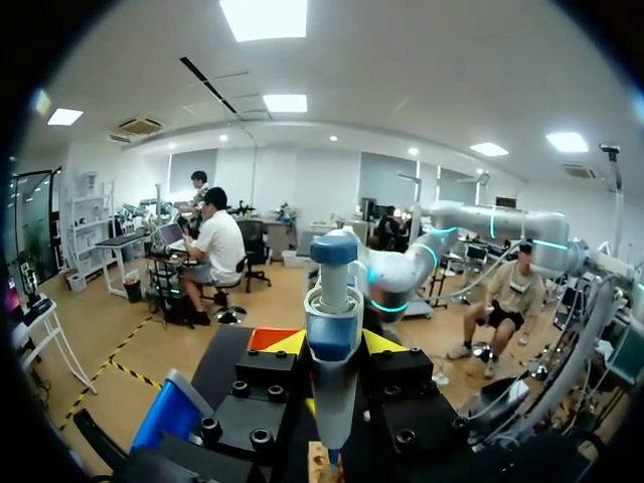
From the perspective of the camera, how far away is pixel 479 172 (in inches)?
185.61

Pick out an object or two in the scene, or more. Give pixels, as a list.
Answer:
- pipette (332, 333)

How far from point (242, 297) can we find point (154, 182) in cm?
470.0

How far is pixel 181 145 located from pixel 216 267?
407.2cm

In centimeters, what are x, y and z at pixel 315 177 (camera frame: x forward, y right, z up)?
(501.3, -39.9, 180.9)

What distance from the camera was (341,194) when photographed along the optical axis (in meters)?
5.230

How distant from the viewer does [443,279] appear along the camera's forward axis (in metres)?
2.466

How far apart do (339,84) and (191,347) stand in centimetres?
313.3

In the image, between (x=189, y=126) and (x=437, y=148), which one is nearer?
(x=189, y=126)

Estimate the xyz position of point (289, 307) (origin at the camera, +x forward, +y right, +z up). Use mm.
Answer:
(2413, -497, -656)

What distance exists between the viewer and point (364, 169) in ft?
17.089

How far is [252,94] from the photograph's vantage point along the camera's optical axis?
2085 mm

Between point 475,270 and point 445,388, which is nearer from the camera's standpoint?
point 445,388

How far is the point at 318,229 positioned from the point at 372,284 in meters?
3.131

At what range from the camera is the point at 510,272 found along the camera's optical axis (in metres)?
1.274

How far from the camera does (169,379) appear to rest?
0.181 m

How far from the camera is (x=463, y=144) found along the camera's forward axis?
3225mm

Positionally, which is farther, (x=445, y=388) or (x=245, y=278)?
(x=245, y=278)
